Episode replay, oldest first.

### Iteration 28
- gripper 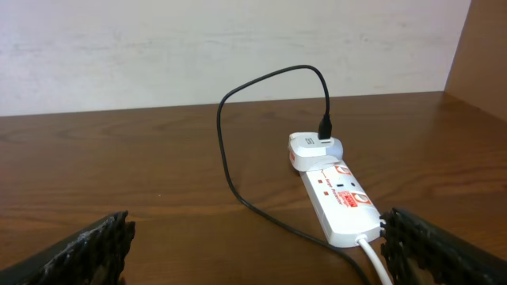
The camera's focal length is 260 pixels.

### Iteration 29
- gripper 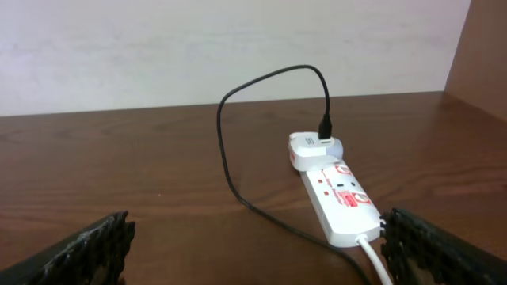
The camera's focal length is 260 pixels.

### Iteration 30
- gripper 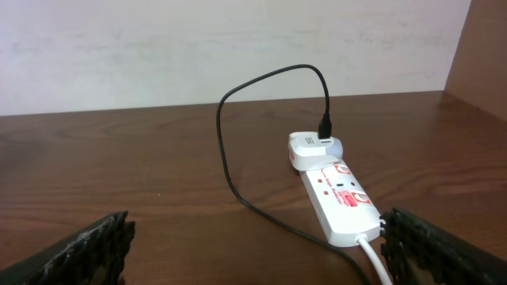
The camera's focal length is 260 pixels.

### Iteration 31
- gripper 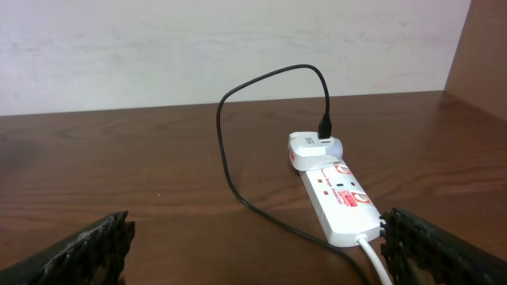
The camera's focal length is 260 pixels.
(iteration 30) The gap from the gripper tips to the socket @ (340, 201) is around 9 inches.
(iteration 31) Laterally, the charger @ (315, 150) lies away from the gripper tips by 3 inches to the right.
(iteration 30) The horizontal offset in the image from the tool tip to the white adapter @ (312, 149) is 3 inches to the right.
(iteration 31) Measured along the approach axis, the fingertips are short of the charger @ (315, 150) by 9 inches.
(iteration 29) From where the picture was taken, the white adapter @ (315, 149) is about 13 inches away.
